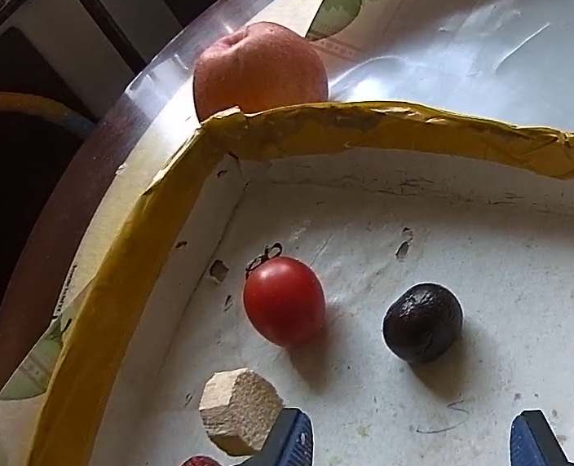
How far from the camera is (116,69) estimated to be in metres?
1.057

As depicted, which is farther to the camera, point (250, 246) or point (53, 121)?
point (53, 121)

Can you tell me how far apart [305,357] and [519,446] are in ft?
0.325

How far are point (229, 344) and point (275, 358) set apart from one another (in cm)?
2.4

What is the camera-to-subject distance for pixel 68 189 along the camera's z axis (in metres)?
0.454

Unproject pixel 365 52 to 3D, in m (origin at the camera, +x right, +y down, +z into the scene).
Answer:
(0.041, -0.104, 0.273)

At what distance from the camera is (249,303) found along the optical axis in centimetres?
18.2

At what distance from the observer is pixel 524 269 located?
0.161m

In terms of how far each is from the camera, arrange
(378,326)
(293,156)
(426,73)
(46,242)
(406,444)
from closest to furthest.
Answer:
(406,444) → (378,326) → (293,156) → (426,73) → (46,242)

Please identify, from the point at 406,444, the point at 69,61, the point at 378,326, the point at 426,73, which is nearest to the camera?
the point at 406,444

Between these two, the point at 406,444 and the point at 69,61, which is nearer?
the point at 406,444

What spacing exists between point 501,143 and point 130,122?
1.253 ft

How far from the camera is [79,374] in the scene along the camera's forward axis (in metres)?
0.187

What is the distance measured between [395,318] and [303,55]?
0.465ft

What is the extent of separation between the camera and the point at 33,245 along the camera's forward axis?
43.6 centimetres

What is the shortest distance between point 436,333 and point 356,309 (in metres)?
0.042

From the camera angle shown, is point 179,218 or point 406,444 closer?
point 406,444

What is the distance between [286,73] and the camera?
0.229 m

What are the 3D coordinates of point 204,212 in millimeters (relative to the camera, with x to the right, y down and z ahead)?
(-38, -10, 230)

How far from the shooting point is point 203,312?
8.69 inches

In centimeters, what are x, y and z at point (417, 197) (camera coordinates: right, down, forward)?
(5.2, -1.5, 19.8)

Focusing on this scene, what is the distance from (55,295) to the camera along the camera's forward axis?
14.55 inches

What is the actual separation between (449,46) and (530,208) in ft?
0.373
